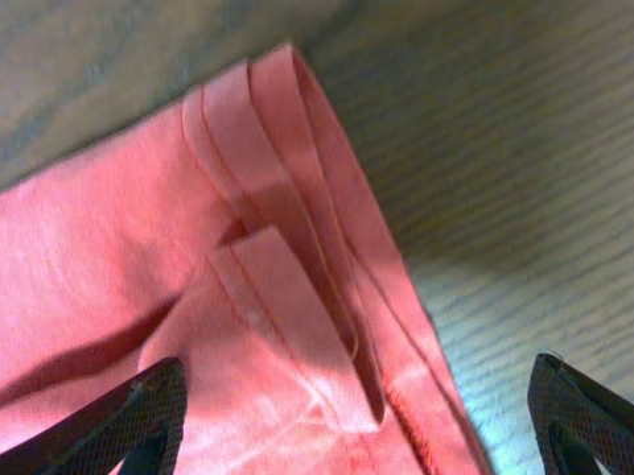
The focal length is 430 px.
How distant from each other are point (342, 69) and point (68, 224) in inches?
3.77

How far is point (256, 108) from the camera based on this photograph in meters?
0.124

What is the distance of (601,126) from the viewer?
0.371 feet

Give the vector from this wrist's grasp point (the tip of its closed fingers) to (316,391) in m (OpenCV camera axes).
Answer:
(-0.008, 0.009, 0.028)

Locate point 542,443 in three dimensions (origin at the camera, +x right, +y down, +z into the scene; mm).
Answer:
(48, 44, 87)

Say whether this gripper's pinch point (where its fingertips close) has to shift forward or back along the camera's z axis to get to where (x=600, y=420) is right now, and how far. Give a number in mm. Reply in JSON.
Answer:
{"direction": "back", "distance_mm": 29}

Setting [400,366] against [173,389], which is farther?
[400,366]

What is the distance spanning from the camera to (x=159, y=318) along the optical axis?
0.453 feet

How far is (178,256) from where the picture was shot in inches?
5.24

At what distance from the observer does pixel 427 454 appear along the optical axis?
13.2cm

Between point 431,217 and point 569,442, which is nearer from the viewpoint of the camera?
point 569,442

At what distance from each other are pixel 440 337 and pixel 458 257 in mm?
25

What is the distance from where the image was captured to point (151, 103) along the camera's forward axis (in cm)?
13.3

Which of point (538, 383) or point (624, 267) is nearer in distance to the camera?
point (538, 383)

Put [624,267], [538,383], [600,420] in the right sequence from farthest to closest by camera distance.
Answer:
[624,267] > [538,383] > [600,420]

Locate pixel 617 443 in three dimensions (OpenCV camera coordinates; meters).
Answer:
(0.046, 0.032, 0.062)

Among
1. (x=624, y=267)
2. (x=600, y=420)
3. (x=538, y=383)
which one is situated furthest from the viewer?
(x=624, y=267)

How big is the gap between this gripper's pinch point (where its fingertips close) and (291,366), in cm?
3.0

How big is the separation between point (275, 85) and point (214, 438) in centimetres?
10.4

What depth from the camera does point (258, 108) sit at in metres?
0.124

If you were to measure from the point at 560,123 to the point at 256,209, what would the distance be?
0.090 m

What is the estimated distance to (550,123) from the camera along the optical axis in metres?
0.115

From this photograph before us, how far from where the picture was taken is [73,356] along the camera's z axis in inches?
5.72

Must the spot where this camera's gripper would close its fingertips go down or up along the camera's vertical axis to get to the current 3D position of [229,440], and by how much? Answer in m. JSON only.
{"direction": "down", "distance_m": 0.025}

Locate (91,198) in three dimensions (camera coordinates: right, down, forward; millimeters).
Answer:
(-68, -12, 135)

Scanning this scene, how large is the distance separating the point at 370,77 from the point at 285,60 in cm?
2.4

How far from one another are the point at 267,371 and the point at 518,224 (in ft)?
0.273
